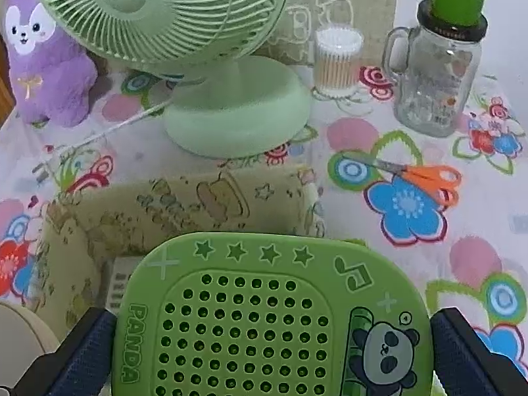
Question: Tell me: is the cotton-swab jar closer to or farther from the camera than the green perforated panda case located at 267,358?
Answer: farther

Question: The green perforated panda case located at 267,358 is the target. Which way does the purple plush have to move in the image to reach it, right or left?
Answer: right

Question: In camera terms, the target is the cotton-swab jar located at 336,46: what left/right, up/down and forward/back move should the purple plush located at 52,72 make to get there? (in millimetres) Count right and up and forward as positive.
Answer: +336, +16, +3

